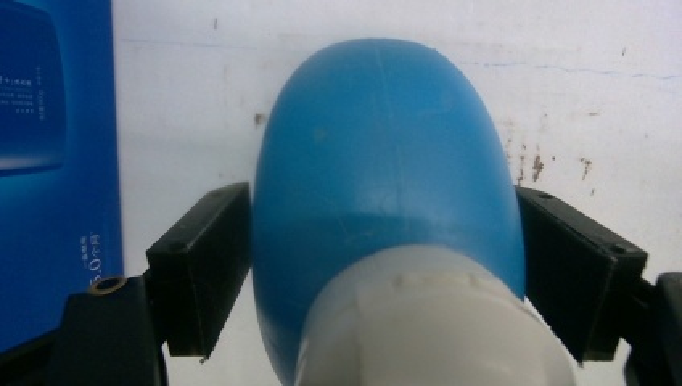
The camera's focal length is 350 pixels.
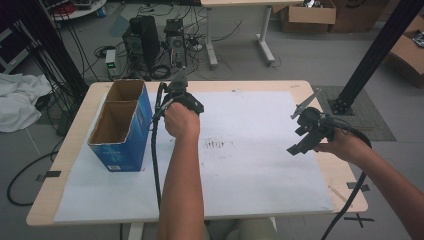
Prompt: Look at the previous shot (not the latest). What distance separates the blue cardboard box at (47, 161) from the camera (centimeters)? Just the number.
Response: 15.6

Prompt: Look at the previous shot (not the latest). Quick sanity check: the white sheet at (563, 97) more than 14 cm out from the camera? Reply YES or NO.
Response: YES

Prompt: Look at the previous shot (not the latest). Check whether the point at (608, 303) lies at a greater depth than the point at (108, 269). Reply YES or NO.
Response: NO

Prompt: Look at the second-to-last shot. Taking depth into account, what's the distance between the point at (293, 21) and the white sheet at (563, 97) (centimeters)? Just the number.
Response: 17.2

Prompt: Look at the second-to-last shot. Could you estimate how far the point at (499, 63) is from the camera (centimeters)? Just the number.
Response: 21.1

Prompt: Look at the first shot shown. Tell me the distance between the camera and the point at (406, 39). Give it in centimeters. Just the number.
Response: 20.5

